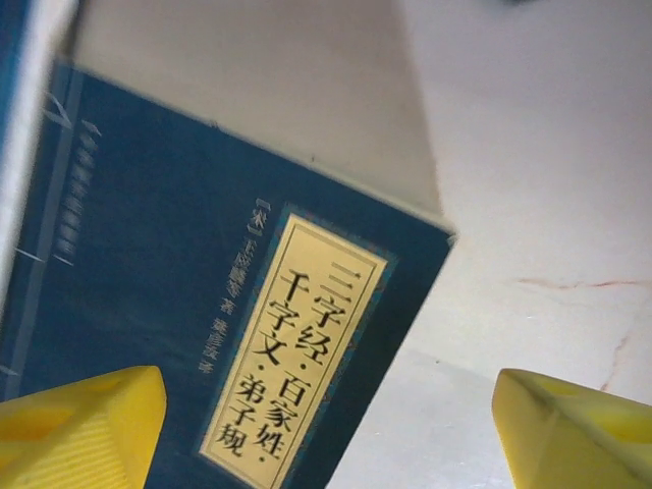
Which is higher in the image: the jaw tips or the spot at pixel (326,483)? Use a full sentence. In the image, the jaw tips appear higher than the spot at pixel (326,483).
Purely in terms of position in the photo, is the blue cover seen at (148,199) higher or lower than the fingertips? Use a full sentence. The blue cover seen at (148,199) is higher in the photo.
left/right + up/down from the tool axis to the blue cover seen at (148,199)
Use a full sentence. The in-plane displacement between the gripper axis and the blue cover seen at (148,199) amounts to 0.058 m to the left and 0.029 m up.
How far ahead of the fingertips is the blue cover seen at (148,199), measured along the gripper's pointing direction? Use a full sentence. Along the tool axis, the blue cover seen at (148,199) sits beyond the tool tip by 0.049 m.
